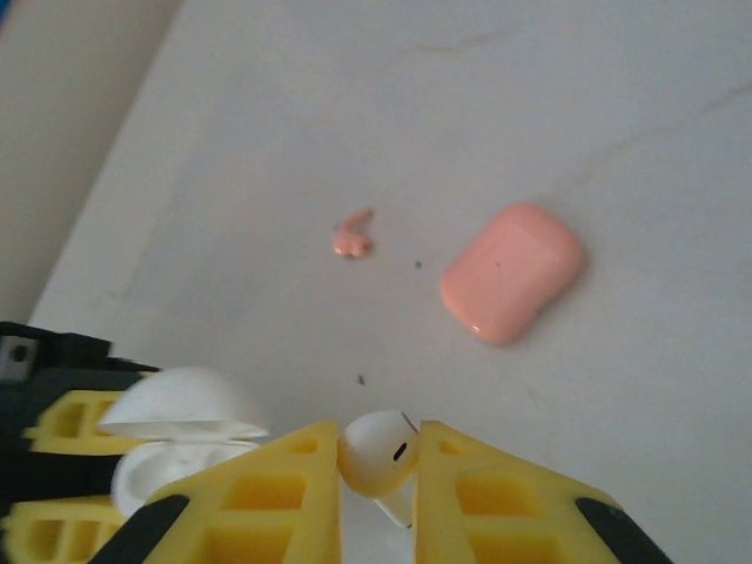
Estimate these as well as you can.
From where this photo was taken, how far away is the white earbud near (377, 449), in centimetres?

Its depth is about 7.8 cm.

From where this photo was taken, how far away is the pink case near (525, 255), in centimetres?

The depth is 19.0 cm.

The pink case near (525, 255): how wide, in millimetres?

Something like 57 mm.

